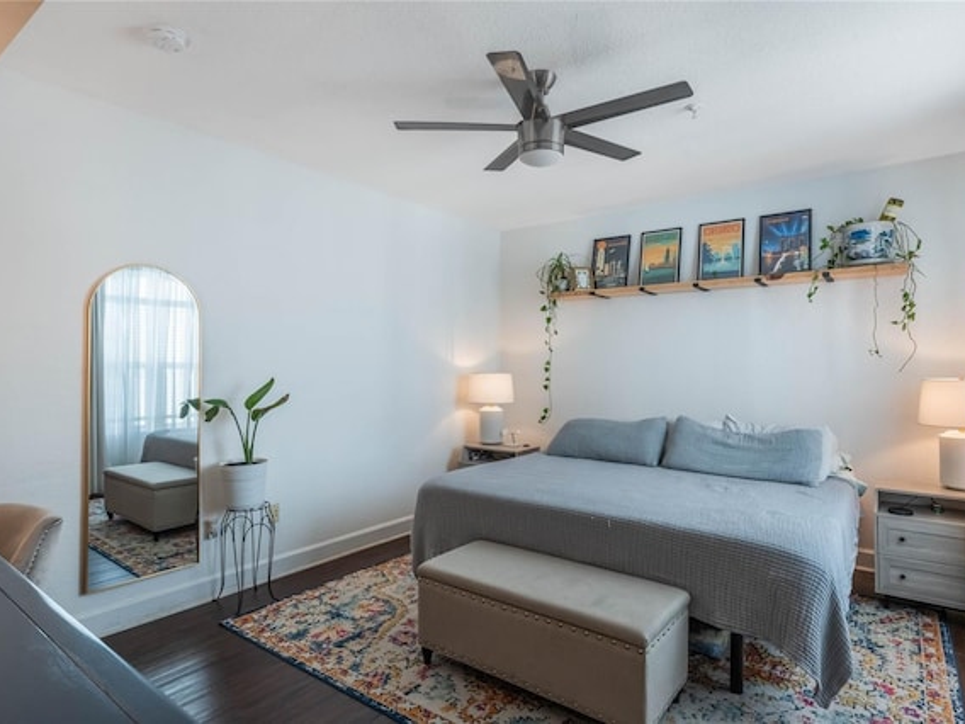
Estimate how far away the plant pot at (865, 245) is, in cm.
340.2
